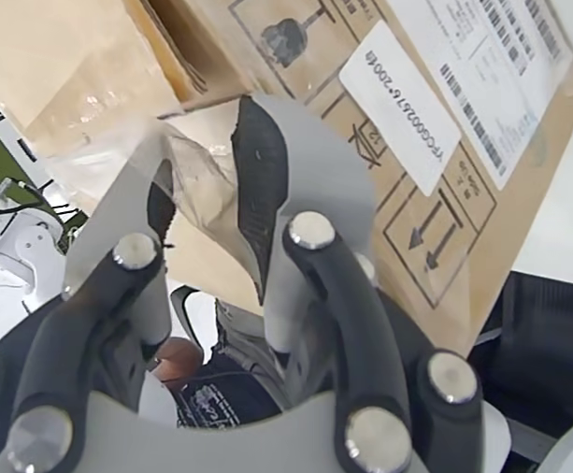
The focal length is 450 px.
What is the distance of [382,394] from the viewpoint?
0.071 metres

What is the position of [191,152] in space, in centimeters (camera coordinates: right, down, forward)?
(-2.6, -2.1, 11.2)

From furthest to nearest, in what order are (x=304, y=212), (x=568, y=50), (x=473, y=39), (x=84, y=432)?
(x=568, y=50) > (x=473, y=39) > (x=304, y=212) > (x=84, y=432)

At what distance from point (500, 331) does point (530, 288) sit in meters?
0.106

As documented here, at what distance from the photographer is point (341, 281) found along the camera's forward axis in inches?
3.25

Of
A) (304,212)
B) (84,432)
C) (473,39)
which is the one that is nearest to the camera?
(84,432)

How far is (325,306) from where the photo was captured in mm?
81

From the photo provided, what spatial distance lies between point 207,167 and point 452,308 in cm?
9.6

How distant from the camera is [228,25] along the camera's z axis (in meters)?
0.102

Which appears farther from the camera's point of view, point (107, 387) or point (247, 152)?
point (247, 152)

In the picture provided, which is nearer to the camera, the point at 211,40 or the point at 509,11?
the point at 211,40

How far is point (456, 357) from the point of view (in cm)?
7.9

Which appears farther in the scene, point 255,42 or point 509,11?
point 509,11

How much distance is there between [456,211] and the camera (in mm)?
157

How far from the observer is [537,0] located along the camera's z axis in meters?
0.182

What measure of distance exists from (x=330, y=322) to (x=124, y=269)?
37 mm

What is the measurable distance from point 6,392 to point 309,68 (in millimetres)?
98

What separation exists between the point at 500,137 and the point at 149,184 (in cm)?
13.4

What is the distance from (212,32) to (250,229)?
0.159 feet

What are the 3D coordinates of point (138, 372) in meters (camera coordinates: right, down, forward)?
(-0.027, 0.024, 0.083)

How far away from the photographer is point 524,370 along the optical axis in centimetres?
75.8

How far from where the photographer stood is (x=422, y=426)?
2.87 inches

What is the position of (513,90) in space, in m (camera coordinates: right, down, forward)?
(0.089, -0.057, 0.175)
